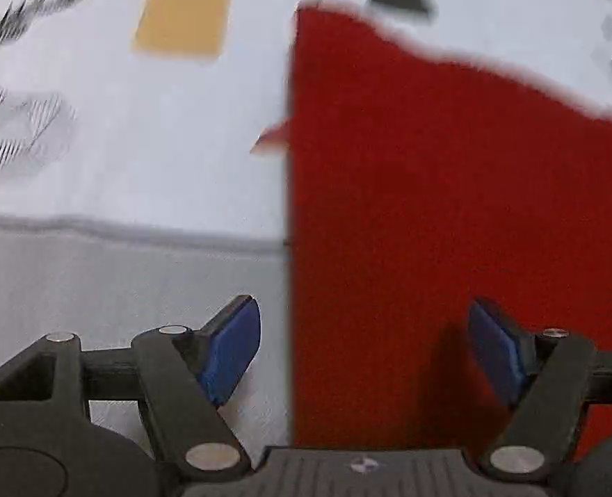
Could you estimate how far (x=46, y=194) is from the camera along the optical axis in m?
0.278

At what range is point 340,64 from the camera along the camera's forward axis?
301 millimetres

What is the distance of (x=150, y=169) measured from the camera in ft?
0.973

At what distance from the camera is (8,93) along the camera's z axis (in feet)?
0.972

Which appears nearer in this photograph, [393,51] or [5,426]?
[5,426]

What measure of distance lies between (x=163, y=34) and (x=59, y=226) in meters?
0.157

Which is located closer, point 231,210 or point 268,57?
point 231,210

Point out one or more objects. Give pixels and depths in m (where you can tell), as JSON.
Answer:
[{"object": "deer-print strip", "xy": [35, 50], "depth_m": 0.312}, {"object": "grey bed cover", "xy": [35, 308], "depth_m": 0.253}, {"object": "dark red knit garment", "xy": [473, 217]}]

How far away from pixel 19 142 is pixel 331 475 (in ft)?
0.996

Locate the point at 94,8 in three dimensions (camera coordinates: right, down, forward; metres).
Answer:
(-0.163, -0.171, 0.334)

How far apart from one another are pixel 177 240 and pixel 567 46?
1.275ft

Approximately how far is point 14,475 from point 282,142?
0.921 feet

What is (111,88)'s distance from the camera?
0.311 meters

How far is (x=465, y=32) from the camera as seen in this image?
0.395 meters

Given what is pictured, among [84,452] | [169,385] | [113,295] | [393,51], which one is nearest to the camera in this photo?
[84,452]

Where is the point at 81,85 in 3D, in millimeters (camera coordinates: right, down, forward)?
(-151, -102, 308)

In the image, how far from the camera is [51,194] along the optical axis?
10.95 inches

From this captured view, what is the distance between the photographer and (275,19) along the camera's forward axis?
1.176ft
